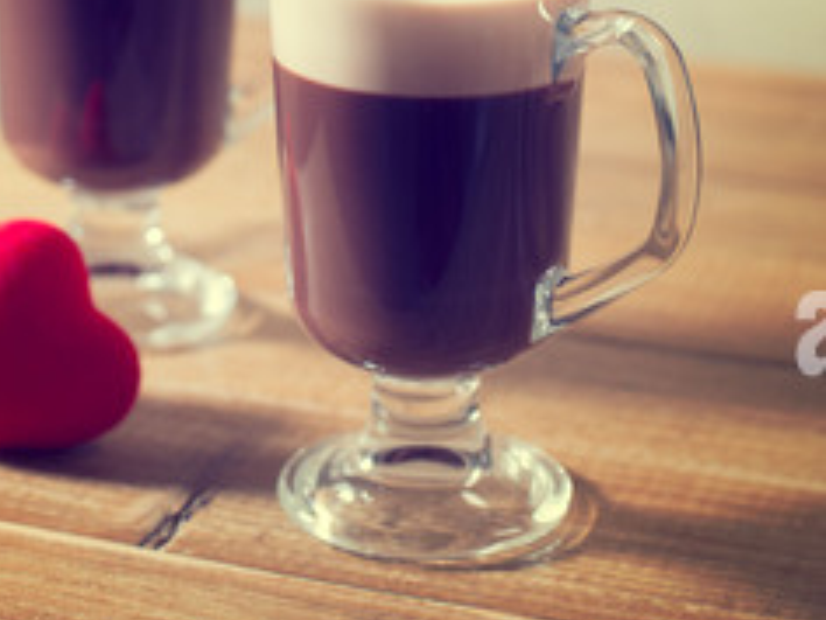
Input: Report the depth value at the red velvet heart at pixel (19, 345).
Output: 61.5 centimetres
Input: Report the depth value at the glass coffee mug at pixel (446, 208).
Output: 60.2 centimetres
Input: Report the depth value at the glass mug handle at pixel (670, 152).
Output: 60.6 centimetres
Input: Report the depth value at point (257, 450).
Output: 62.7 centimetres
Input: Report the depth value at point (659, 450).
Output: 63.0 centimetres
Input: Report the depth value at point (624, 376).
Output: 66.7 centimetres
